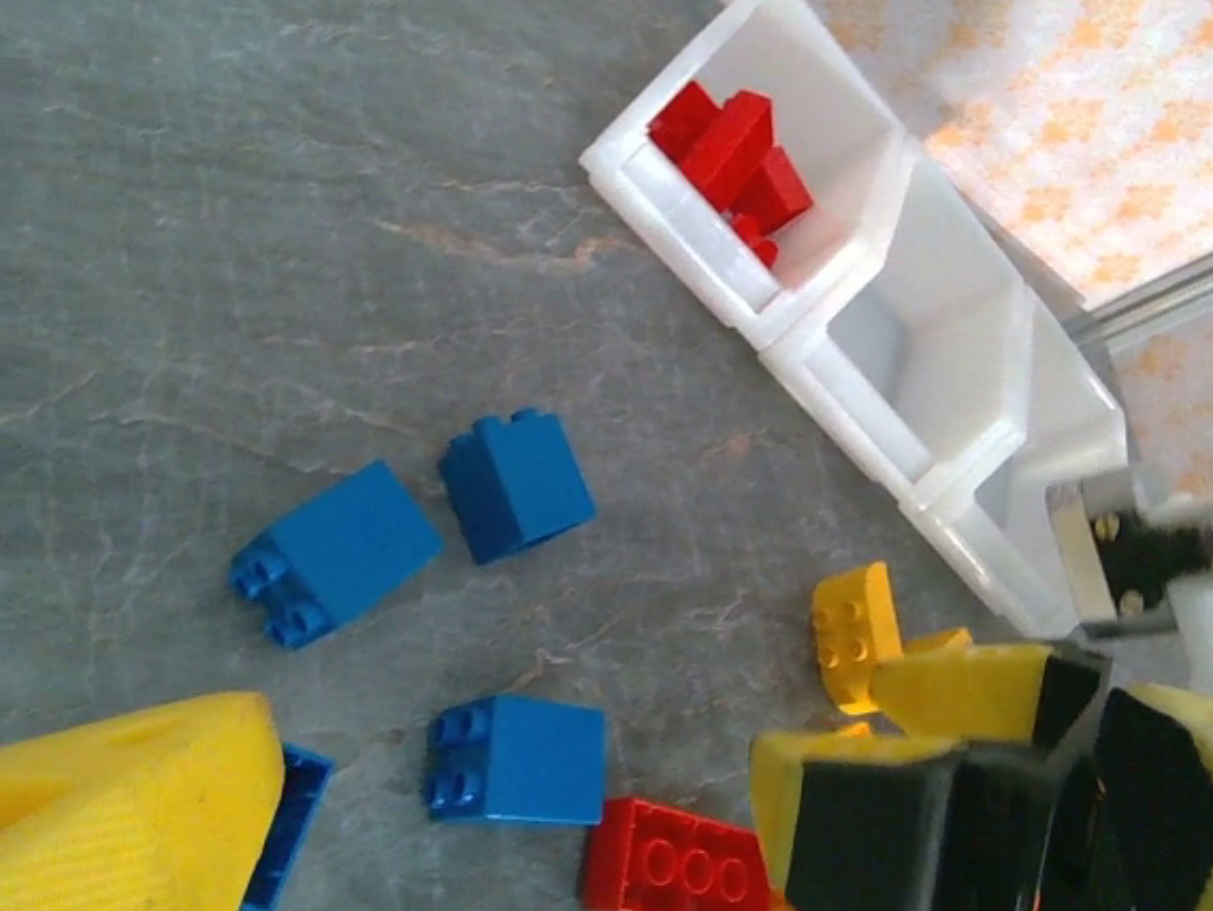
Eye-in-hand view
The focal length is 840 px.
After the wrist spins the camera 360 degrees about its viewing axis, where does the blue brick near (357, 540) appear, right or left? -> left
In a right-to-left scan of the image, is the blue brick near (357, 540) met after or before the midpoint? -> after
